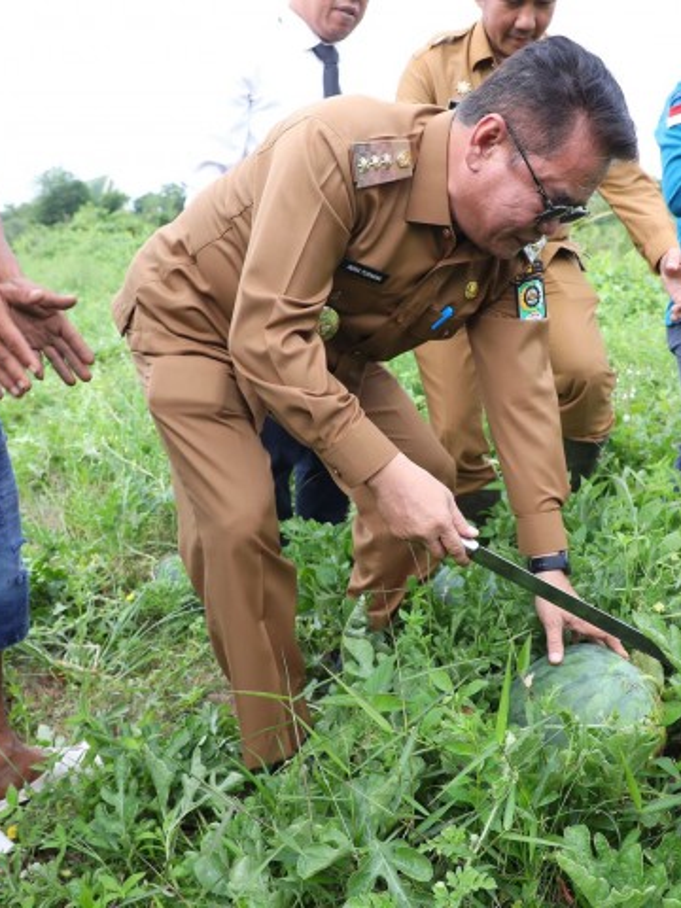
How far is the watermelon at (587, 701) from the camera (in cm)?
232.2
